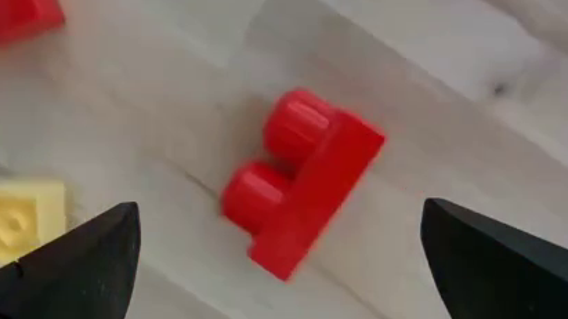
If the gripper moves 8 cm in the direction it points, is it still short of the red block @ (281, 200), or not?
No

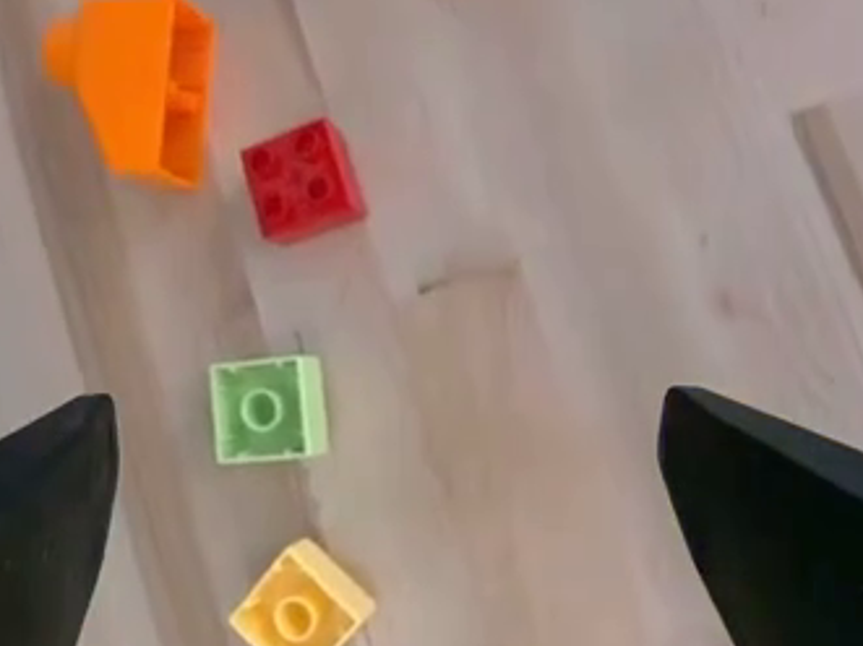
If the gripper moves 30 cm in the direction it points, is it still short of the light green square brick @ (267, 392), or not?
No

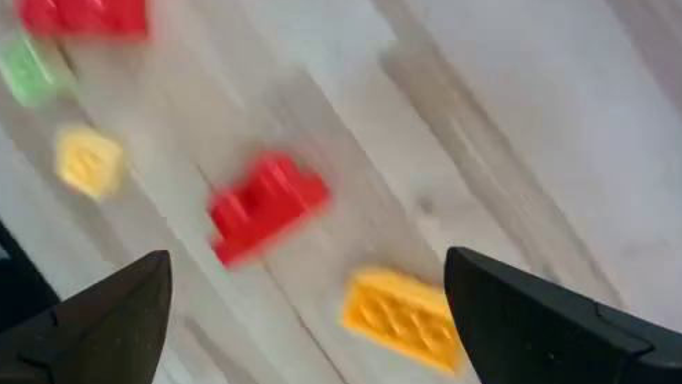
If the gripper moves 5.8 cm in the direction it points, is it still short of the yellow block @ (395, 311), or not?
Yes

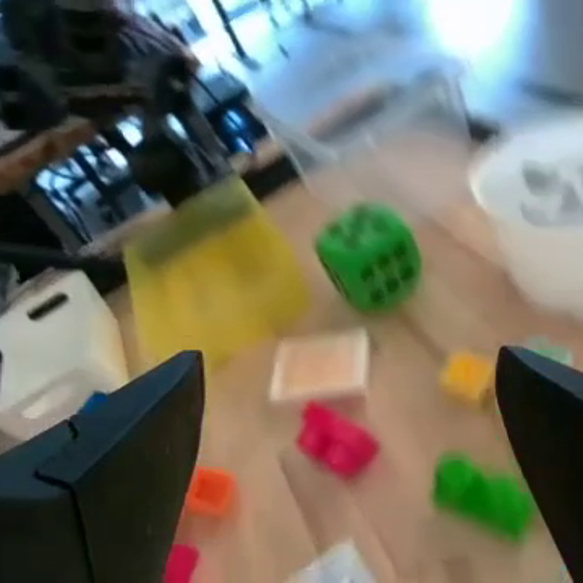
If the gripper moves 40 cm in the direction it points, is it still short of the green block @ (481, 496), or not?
No

